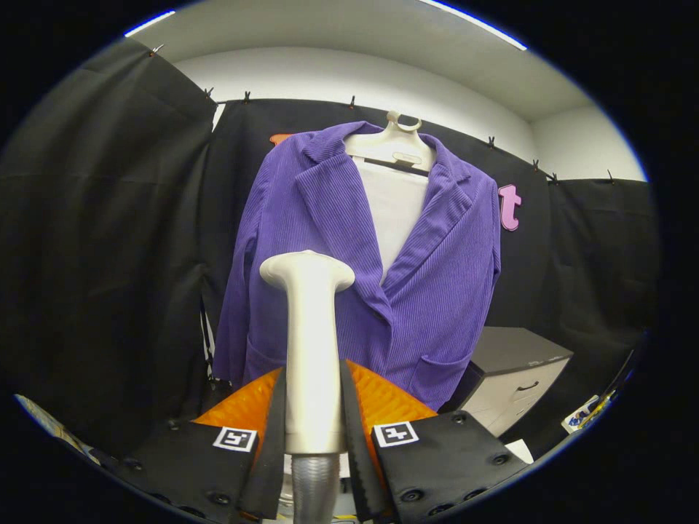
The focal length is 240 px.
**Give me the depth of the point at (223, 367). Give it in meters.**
0.380 meters

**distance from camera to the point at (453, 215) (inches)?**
13.5 inches

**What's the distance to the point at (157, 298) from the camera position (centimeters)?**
70.5 centimeters

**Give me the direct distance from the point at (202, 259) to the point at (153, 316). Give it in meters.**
0.377 meters

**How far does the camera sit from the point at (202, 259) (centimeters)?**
93.0 centimeters

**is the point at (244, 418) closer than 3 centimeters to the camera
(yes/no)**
no

